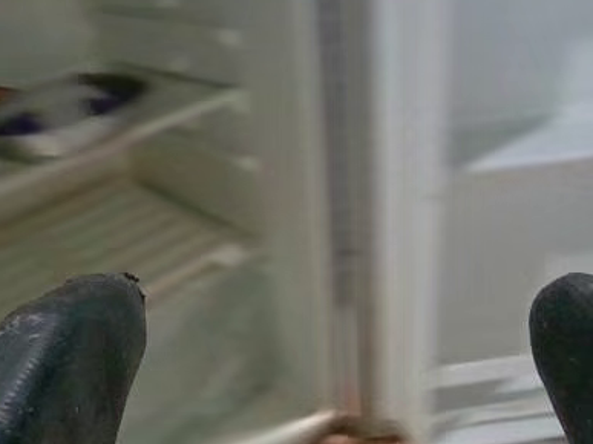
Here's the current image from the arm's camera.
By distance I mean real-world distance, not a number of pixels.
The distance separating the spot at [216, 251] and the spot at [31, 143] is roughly 24.2 cm.
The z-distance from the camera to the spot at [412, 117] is 44.9 cm.
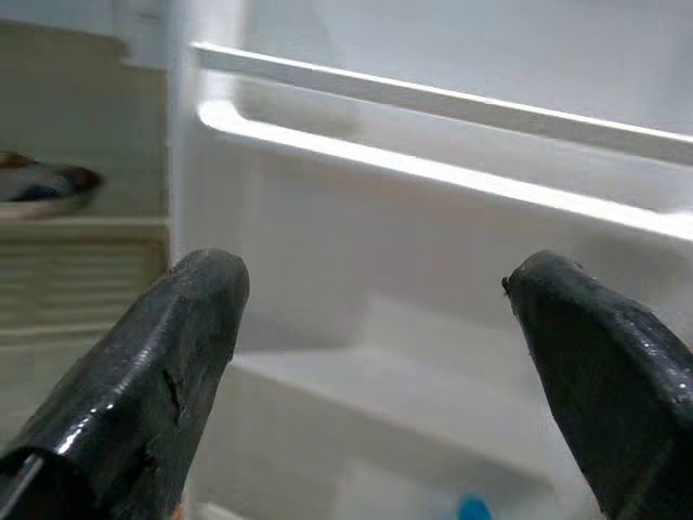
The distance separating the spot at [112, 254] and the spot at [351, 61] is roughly 68.0 cm.
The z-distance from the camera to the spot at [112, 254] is 80.9 cm.
